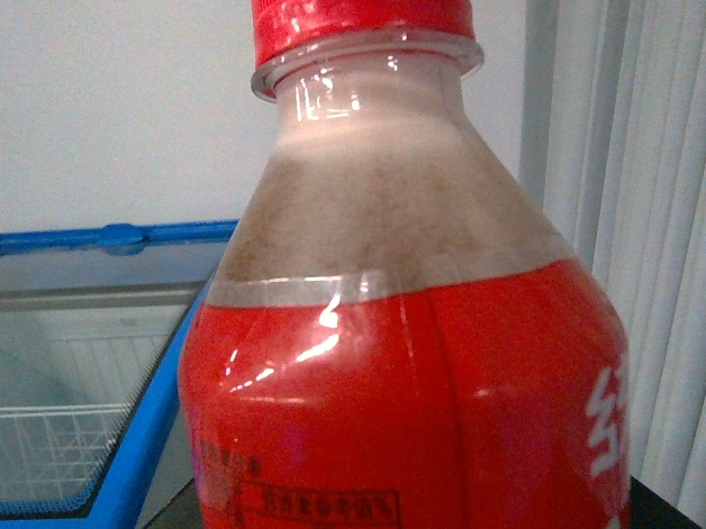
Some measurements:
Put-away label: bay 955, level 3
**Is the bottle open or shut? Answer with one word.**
Shut

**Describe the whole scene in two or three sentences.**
A plastic bottle with a red cap, a red label and a light brown drink inside fills the middle of the view. Behind it on the left is a blue-framed, chest-style case with a white wire basket inside. A pale wall is in the background, and a white or light grey pleated curtain hangs on the right.

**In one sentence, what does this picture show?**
It shows a close-up of a red-capped plastic bottle of light brown drink, with a blue-framed case and a pale curtain behind it.

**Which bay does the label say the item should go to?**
The item should go to bay 955.

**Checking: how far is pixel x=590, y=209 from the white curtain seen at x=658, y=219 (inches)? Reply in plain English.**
roughly 5.2 inches

